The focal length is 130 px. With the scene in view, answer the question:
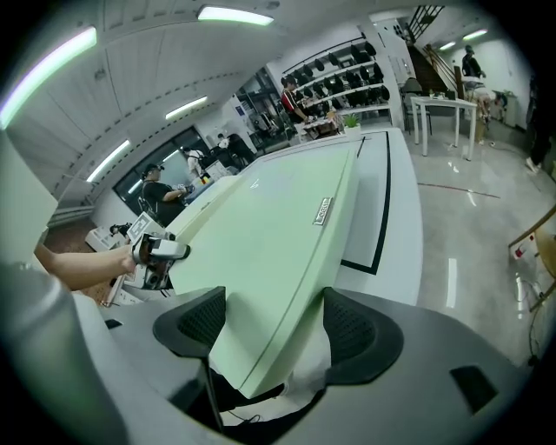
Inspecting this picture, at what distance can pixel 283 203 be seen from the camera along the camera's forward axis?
0.423 feet

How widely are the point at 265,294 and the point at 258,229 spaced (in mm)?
58

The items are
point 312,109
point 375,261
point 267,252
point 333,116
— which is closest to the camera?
point 267,252

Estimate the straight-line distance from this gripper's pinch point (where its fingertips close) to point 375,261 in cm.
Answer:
13.0

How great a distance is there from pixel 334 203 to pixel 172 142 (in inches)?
218.51

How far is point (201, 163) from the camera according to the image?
8.163ft

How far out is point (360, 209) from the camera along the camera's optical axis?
0.193 m

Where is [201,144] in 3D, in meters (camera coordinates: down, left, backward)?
(-2.838, 2.692, -3.988)

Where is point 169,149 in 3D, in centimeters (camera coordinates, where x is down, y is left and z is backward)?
(-250.6, 357.6, -339.5)

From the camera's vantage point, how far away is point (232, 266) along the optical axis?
108 mm

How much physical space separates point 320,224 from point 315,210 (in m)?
0.015

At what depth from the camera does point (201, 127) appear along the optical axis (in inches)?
146.84

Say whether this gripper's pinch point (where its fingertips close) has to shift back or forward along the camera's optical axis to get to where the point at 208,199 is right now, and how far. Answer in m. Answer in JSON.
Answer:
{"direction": "forward", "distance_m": 0.301}

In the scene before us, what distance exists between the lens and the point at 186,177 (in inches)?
154.29

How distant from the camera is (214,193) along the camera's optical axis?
42.3 cm

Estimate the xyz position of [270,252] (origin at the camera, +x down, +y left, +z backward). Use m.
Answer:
(0.024, 0.004, -0.103)

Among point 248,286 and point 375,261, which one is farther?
point 375,261

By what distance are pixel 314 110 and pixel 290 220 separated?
133.62 inches

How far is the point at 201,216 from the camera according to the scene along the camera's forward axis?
349 millimetres

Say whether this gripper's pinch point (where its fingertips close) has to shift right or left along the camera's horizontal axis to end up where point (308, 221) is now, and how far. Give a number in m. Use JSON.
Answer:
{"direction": "right", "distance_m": 0.034}

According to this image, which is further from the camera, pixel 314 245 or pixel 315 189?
pixel 315 189

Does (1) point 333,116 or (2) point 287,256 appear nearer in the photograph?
(2) point 287,256

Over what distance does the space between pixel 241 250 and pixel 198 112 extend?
585.5cm

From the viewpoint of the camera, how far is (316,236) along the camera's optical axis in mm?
96

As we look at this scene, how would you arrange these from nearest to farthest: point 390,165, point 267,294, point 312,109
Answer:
point 267,294 → point 390,165 → point 312,109

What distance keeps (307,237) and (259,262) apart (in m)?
0.042

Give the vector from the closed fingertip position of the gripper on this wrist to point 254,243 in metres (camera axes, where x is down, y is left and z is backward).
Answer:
(-0.035, 0.011, -0.007)
